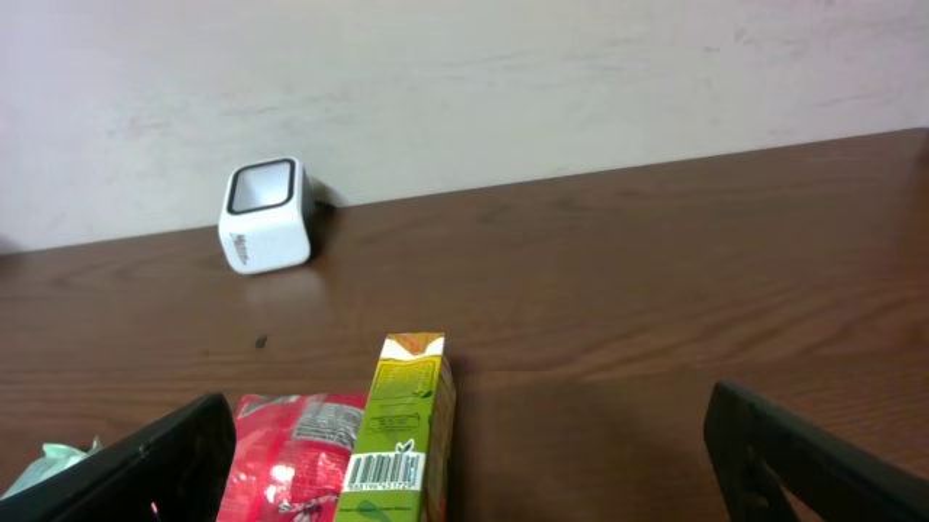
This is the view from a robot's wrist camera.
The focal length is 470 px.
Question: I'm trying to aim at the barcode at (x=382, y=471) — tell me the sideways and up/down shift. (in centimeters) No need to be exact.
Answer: 4 left; 11 down

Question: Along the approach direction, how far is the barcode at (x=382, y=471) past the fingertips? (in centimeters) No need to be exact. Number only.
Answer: 8

